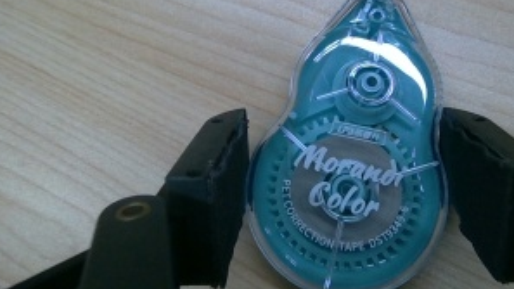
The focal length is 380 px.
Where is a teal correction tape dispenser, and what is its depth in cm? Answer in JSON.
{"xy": [348, 192], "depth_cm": 8.2}
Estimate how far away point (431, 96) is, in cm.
8.7
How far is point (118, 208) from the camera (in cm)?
6.5
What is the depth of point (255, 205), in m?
0.085
